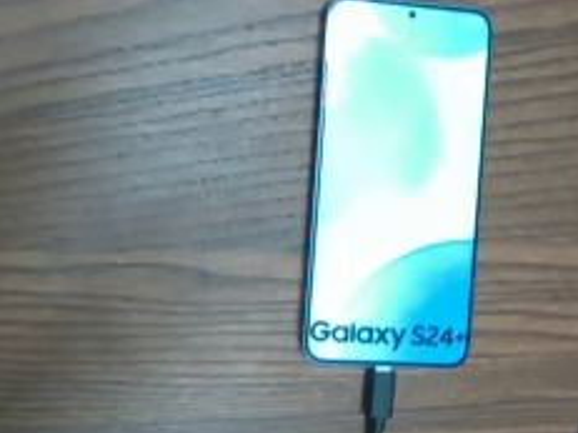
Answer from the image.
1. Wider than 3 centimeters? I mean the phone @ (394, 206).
yes
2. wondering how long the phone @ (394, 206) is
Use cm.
approx. 15.6 centimeters
